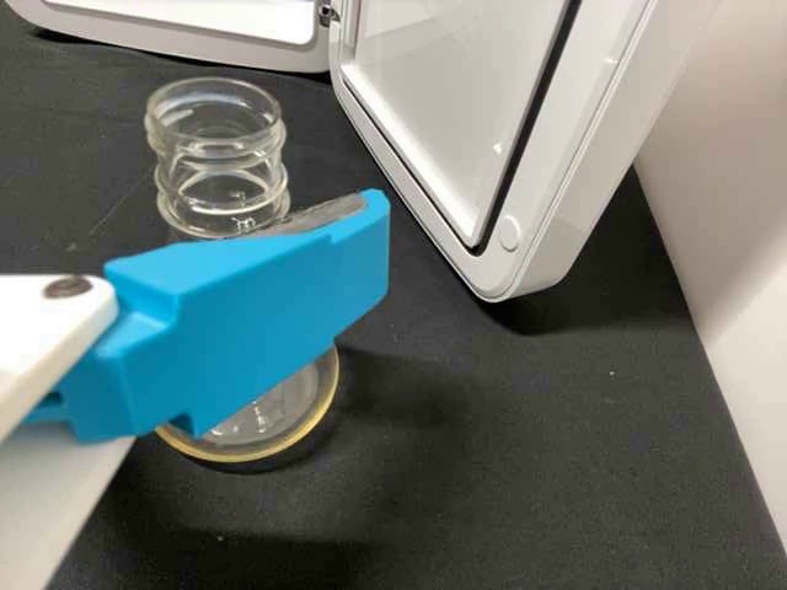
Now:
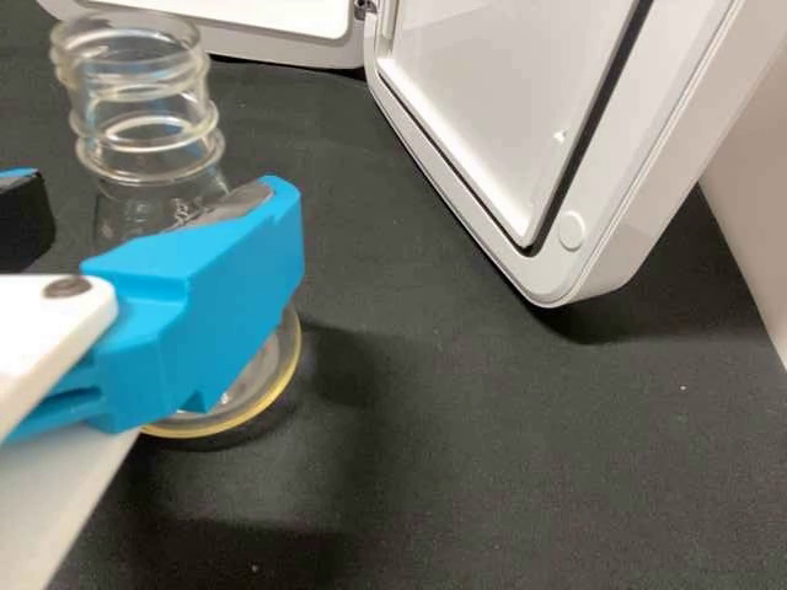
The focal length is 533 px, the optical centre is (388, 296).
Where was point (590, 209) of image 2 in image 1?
[524, 214]
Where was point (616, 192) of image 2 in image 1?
[544, 199]
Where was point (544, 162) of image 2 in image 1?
[486, 170]
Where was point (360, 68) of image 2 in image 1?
[326, 73]
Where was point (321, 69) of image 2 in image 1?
[289, 73]
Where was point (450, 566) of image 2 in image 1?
[397, 532]
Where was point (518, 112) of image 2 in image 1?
[464, 123]
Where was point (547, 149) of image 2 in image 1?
[488, 158]
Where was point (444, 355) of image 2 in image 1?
[398, 347]
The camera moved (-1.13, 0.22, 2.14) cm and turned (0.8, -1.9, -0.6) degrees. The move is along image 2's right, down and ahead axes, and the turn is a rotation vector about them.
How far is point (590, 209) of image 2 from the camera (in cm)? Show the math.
Same point in image 1: (524, 214)
Lens distortion: small
Corrected for the turn = (524, 214) rotated by (-0.8, 1.9, 0.6) degrees = (544, 222)
Disparity in x = 544 − 590 = -46 px
Pixels from centre = 544 − 388 = 156 px
Depth = (focal length × move right − pixels from centre × move ahead) ÷ disparity = (533 × (-1.13) − 156 × 2.14) ÷ (-46) = (-602.29 − 333.84) ÷ (-46) = -936.13 ÷ (-46) = 20.4 cm
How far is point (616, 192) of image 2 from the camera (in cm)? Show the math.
Same point in image 1: (544, 199)
Lens distortion: small
Corrected for the turn = (544, 199) rotated by (-0.8, 1.9, 0.6) degrees = (564, 207)
Disparity in x = 564 − 616 = -52 px
Pixels from centre = 564 − 388 = 176 px
Depth = (focal length × move right − pixels from centre × move ahead) ÷ disparity = (533 × (-1.13) − 176 × 2.14) ÷ (-52) = (-602.29 − 376.64) ÷ (-52) = -978.93 ÷ (-52) = 18.8 cm
